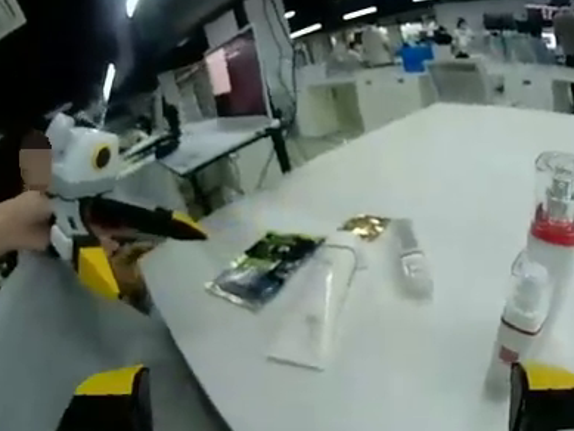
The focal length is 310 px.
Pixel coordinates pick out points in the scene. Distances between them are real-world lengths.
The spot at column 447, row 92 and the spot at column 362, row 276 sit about 1.94 m from each other.
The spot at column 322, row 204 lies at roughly 0.57 m from the camera.
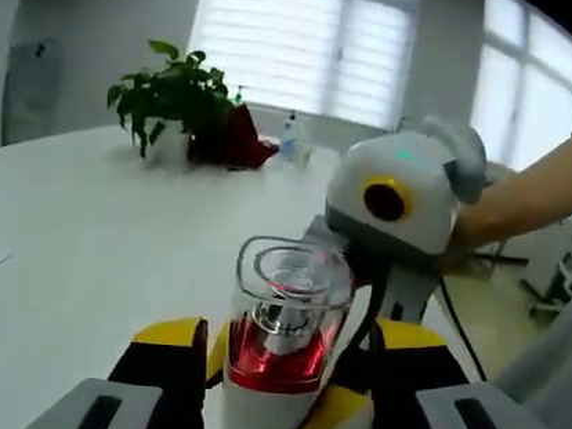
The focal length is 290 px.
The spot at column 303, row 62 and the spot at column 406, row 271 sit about 2.30 m from each other.
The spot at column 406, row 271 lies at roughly 0.17 m from the camera.
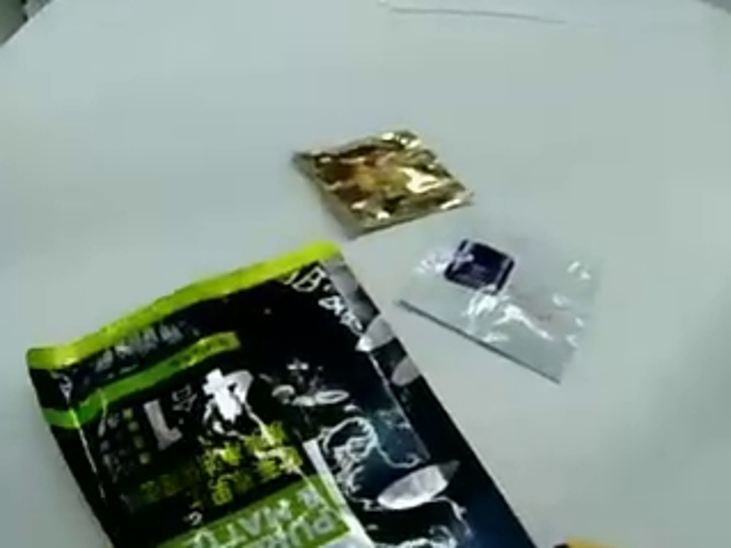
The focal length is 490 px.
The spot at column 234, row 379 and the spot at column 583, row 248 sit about 0.15 m from each other.
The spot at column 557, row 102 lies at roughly 0.30 m from the camera.
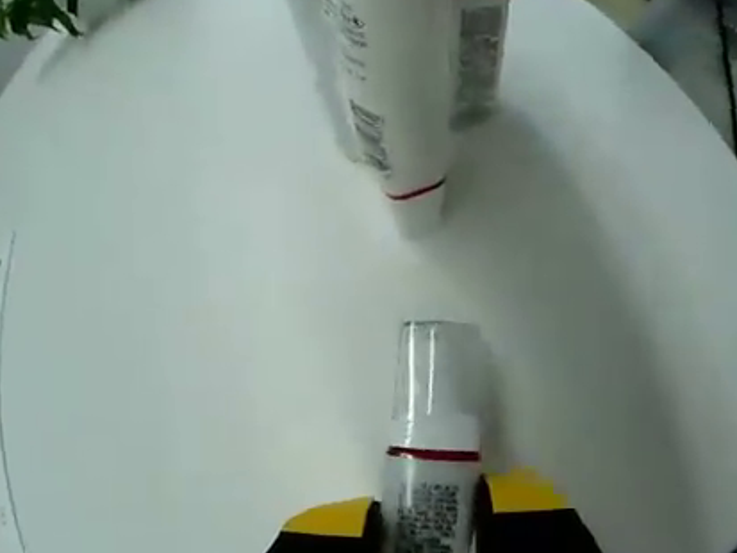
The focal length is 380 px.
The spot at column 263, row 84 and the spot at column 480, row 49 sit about 0.16 m from each other.
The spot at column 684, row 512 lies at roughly 0.10 m from the camera.
